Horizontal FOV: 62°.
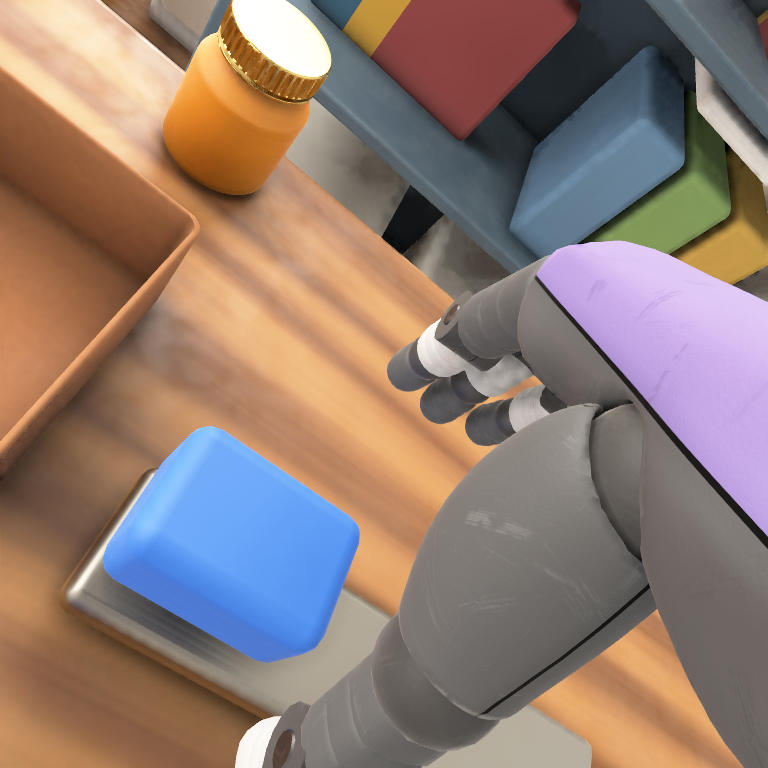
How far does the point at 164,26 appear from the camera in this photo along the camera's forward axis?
1481mm

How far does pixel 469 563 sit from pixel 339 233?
1.179ft

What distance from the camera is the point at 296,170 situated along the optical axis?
42.3 cm

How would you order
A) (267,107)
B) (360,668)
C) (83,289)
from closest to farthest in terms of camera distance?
1. (360,668)
2. (83,289)
3. (267,107)

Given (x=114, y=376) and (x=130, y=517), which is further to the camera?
(x=114, y=376)

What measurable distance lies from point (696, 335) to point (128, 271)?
0.29 m

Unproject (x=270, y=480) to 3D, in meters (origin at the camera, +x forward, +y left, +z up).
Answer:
(0.211, 0.037, -0.032)

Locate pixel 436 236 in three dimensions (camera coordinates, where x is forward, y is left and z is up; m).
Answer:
(1.388, -0.113, 0.318)

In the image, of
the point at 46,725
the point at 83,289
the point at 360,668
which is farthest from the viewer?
the point at 83,289

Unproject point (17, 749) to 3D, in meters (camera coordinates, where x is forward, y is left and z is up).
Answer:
(0.215, 0.123, -0.122)

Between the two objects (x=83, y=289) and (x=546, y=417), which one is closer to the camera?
(x=546, y=417)

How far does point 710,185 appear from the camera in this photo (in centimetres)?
95.3

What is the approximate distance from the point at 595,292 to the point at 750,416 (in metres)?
0.04

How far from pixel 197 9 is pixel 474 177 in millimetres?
784

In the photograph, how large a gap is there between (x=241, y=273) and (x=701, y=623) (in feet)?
1.07

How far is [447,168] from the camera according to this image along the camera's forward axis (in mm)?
1075

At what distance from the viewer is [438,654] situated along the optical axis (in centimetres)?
9.1

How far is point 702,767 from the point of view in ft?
1.33

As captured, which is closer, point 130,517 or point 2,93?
point 130,517

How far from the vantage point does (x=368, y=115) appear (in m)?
1.00

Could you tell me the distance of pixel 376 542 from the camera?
33.5 centimetres

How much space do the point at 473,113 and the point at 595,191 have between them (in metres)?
0.26

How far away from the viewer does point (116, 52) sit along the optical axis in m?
0.38
